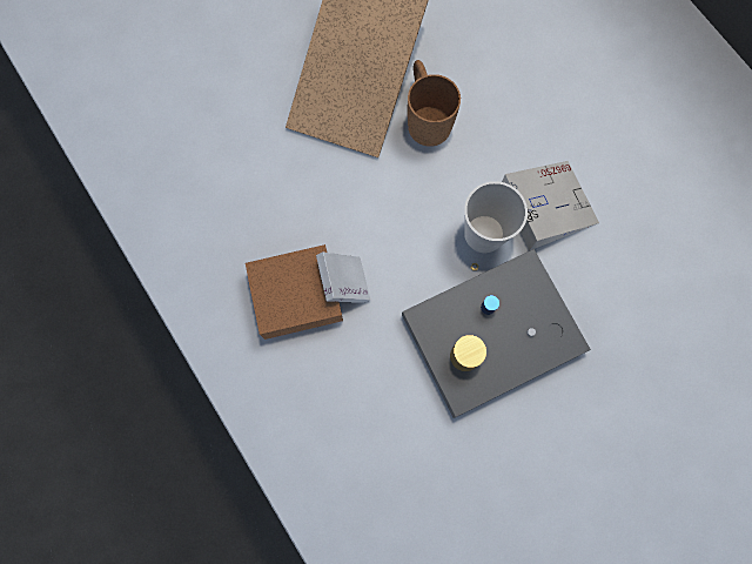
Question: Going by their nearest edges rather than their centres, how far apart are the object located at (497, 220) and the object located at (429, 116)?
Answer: 4.1 in

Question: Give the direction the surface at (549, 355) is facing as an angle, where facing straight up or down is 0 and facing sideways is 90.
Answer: 0°

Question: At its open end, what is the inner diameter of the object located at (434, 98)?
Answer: 2.6 in

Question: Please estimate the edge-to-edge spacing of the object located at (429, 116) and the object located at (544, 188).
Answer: 3.9 in

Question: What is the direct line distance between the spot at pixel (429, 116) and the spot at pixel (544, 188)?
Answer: 7.7 in

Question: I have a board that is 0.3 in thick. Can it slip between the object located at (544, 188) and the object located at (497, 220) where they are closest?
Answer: yes

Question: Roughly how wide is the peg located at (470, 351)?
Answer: 1.5 in

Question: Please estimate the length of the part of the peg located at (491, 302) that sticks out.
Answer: 1.1 in

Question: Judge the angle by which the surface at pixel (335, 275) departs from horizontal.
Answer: 52°

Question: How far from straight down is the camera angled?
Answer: 14°

